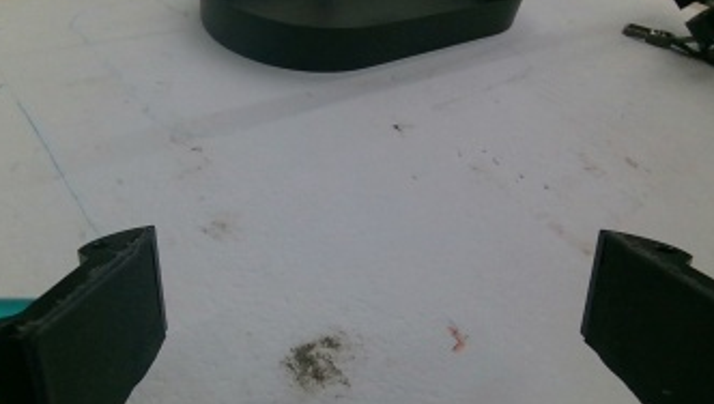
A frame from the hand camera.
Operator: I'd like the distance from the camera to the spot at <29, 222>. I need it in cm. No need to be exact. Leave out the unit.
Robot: 18
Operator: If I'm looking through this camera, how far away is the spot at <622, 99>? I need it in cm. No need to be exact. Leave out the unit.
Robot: 36
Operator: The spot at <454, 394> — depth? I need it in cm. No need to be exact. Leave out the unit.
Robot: 16
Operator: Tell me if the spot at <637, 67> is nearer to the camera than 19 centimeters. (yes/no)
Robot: No.
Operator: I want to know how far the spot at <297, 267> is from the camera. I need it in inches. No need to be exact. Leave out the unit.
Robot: 8
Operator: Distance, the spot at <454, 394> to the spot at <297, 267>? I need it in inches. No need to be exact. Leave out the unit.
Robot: 3
